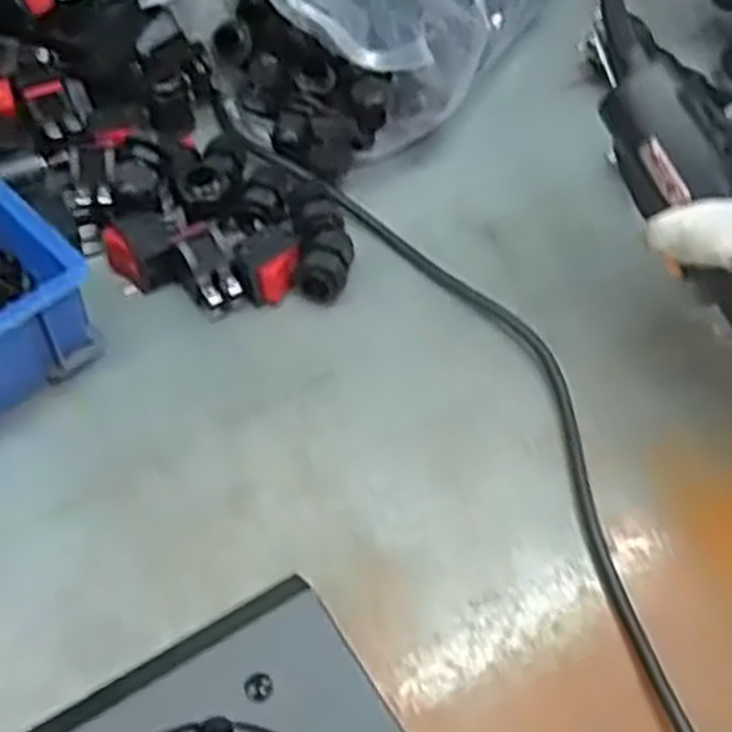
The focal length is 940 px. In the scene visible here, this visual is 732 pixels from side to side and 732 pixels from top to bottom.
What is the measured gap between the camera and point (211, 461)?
1.306 ft

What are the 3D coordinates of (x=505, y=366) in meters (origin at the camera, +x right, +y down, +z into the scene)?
(0.063, 0.000, 0.424)

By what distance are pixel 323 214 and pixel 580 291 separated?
0.422 feet

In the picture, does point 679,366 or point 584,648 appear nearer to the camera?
point 584,648

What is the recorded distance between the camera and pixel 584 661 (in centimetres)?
35.3

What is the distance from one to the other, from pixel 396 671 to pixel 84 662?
0.115 m

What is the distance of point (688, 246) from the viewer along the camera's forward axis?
1.214 feet

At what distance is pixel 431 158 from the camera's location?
51.3cm

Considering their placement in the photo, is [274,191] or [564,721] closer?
[564,721]

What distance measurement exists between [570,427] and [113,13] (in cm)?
36.0

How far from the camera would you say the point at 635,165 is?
40.9cm

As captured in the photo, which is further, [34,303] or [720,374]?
[720,374]

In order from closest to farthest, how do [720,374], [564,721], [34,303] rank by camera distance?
[564,721] → [34,303] → [720,374]

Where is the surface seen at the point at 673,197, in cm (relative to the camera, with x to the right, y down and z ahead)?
(13.1, -7.1, 39.5)

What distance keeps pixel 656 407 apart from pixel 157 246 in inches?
9.44

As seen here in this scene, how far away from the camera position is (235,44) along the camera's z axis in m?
0.502

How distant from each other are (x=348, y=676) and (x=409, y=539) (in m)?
0.073

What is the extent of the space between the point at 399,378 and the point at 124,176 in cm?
16.0

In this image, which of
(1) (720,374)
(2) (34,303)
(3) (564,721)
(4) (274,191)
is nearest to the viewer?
(3) (564,721)

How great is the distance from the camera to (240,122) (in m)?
0.513

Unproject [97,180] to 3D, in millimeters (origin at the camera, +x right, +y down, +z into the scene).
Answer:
(-127, -88, 454)

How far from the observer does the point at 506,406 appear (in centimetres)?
41.3

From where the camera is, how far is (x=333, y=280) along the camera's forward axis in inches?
17.11
